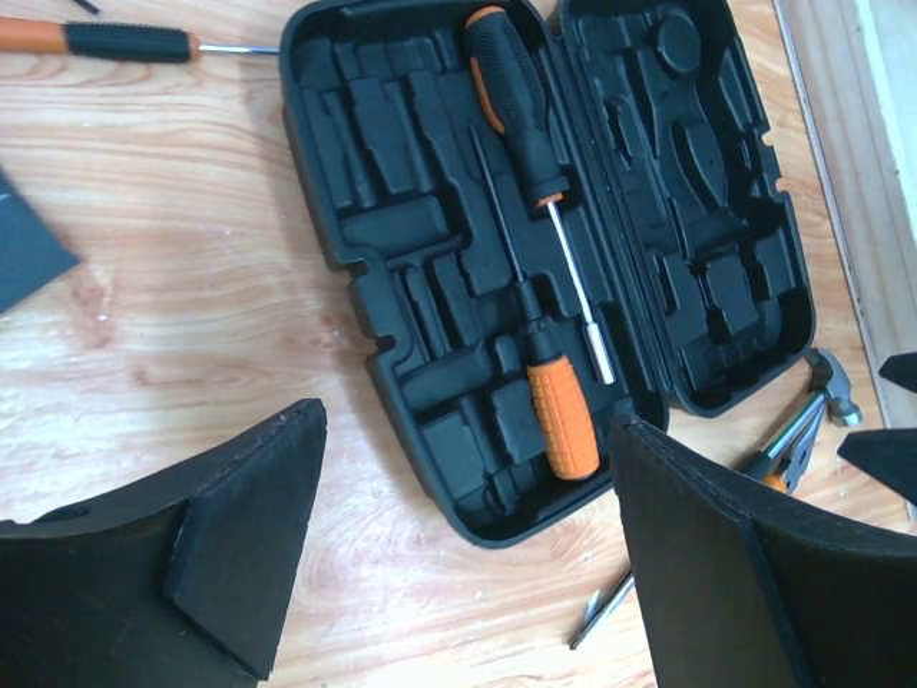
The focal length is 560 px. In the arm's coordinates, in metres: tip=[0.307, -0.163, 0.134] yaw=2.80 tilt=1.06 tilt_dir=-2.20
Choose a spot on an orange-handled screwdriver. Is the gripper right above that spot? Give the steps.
Orange-handled screwdriver: at (562, 409)
Going straight down, the gripper lands at: (346, 415)
Gap right in the image: about 0.099 m
Gap up in the image: about 0.004 m
Image right, in the arm's axes = (cos(yaw), sin(yaw)) = (cos(2.80), sin(2.80)) = (-0.942, 0.335)
Image up, in the arm's axes = (-sin(yaw), cos(yaw)) = (-0.335, -0.942)
Move = gap right * image right + gap up * image up = 0.099 * (-0.942, 0.335) + 0.004 * (-0.335, -0.942) = (-0.095, 0.029) m
Goal = tip + move = (0.307, -0.163) + (-0.095, 0.029) = (0.212, -0.134) m
Length of the move = sqrt((-0.095)^2 + 0.029^2) = 0.099 m
Lined up (within 0.02 m)? 0.099 >= 0.02, so no
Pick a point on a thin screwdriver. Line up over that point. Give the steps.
Thin screwdriver: at (109, 42)
Going straight down, the gripper lands at: (346, 415)
Gap right in the image: about -0.105 m
Gap up in the image: about 0.141 m
Image right, in the arm's axes = (cos(yaw), sin(yaw)) = (cos(2.80), sin(2.80)) = (-0.942, 0.335)
Image up, in the arm's axes = (-sin(yaw), cos(yaw)) = (-0.335, -0.942)
Move = gap right * image right + gap up * image up = -0.105 * (-0.942, 0.335) + 0.141 * (-0.335, -0.942) = (0.052, -0.168) m
Goal = tip + move = (0.307, -0.163) + (0.052, -0.168) = (0.359, -0.331) m
Length of the move = sqrt(0.052^2 + (-0.168)^2) = 0.176 m
Lined up already (within 0.02 m)? 0.176 >= 0.02, so no
